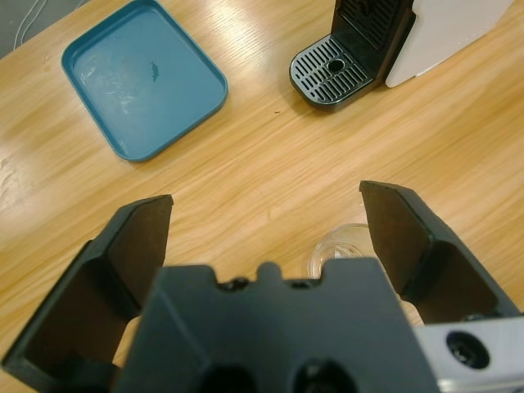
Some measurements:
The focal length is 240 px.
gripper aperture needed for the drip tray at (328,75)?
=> roughly 0.07 m
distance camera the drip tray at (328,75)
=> Close to 0.29 m.
